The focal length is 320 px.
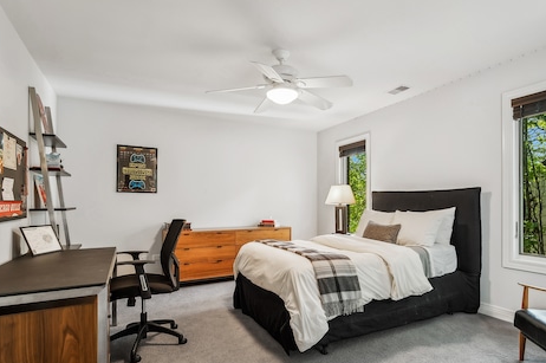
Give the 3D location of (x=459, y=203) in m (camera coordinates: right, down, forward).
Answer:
(2.11, 0.25, 3.41)

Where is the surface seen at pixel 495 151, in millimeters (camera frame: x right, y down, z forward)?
(2366, -313, 3199)

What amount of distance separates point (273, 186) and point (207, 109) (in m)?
1.79

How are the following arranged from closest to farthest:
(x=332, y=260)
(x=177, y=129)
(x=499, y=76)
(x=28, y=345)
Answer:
1. (x=28, y=345)
2. (x=332, y=260)
3. (x=499, y=76)
4. (x=177, y=129)

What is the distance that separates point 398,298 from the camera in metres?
2.70

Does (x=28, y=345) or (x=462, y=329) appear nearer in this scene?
(x=28, y=345)

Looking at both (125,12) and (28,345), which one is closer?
(28,345)

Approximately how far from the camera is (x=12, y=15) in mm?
2849

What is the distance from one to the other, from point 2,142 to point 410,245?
3548 mm

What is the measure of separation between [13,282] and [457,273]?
3677 millimetres

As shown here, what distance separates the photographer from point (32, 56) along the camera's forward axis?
356 centimetres

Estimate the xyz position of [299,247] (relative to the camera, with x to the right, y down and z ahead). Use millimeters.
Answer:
(286, 680, 3236)

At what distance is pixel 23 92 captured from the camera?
10.5ft

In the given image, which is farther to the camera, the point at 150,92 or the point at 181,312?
the point at 150,92

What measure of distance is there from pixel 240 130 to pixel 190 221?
70.4 inches

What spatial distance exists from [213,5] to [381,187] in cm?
338

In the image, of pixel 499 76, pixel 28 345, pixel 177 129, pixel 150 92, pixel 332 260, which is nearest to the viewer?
pixel 28 345

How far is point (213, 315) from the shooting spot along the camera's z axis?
11.5ft

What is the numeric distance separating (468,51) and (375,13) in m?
1.19

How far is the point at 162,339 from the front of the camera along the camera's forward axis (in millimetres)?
2907

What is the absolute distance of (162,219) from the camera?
5251mm

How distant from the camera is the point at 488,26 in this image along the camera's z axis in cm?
256

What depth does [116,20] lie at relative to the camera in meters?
2.85
